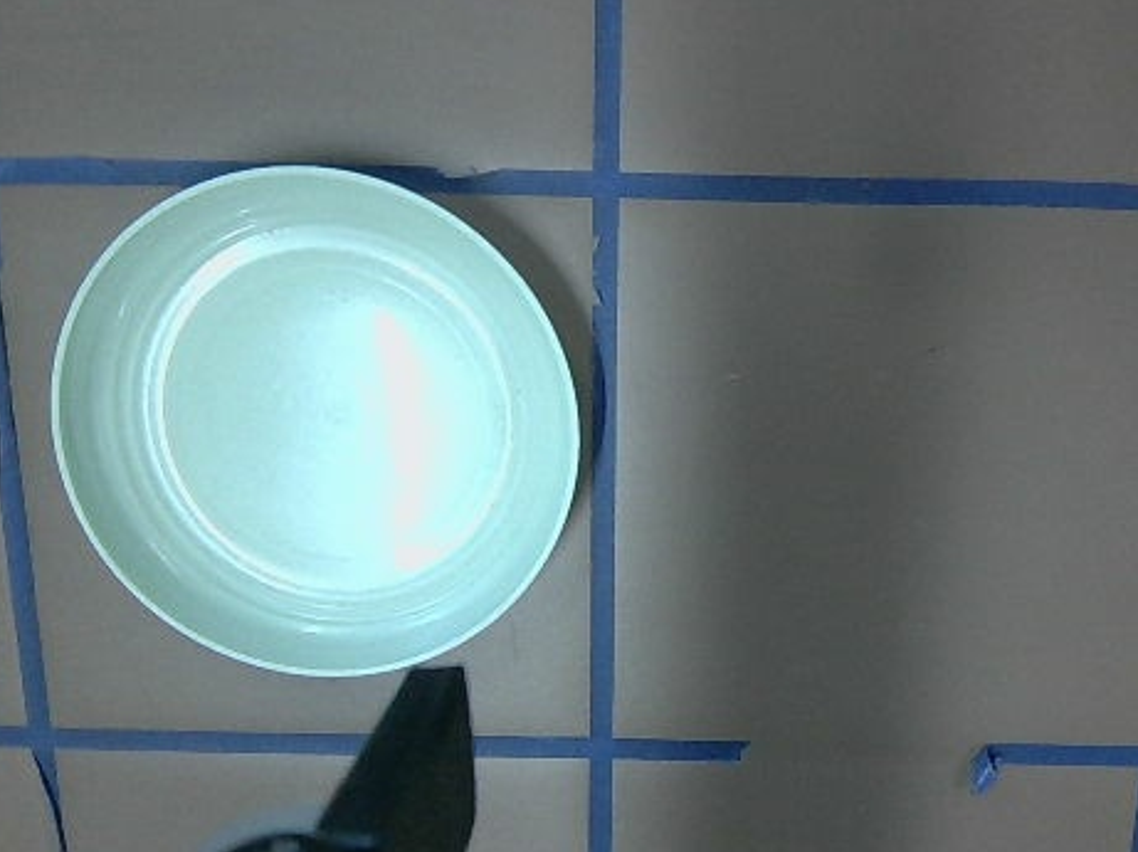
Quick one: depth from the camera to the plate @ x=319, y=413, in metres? 0.449m
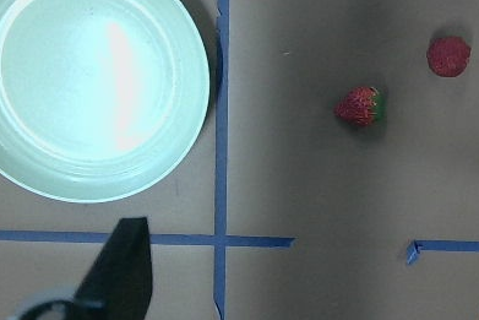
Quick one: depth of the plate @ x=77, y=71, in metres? 0.443m
